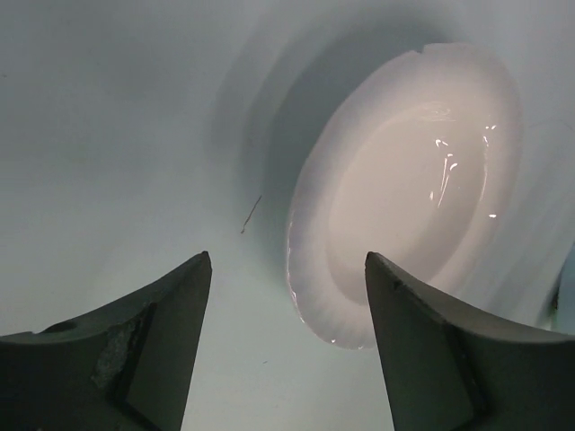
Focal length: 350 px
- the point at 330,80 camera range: 20.0 centimetres
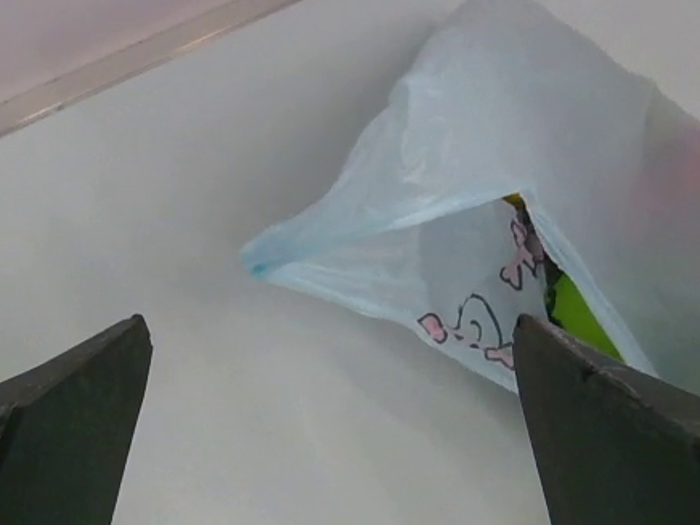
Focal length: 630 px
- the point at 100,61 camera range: 47.2 centimetres
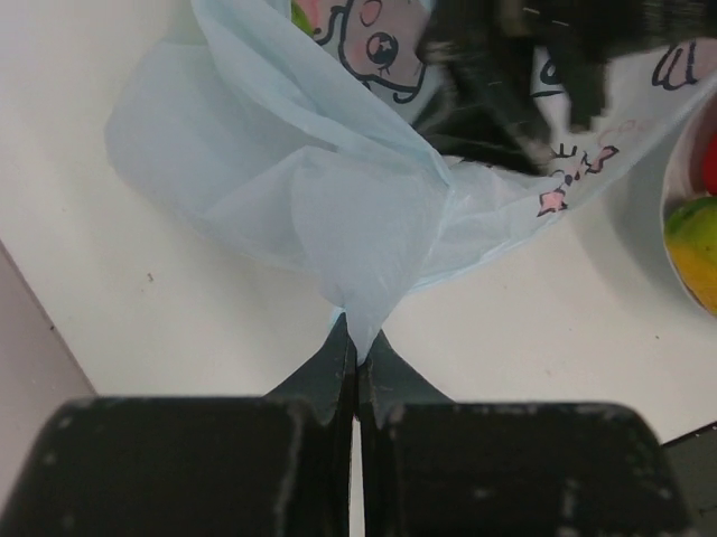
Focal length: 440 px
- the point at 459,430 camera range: 3.2 centimetres
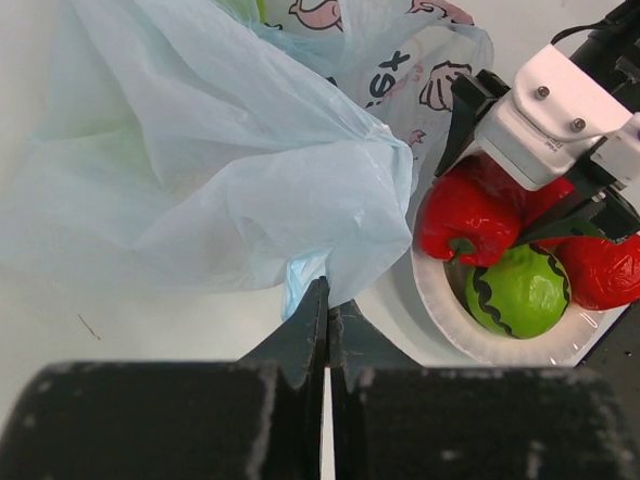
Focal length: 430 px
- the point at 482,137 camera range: 21.5 centimetres
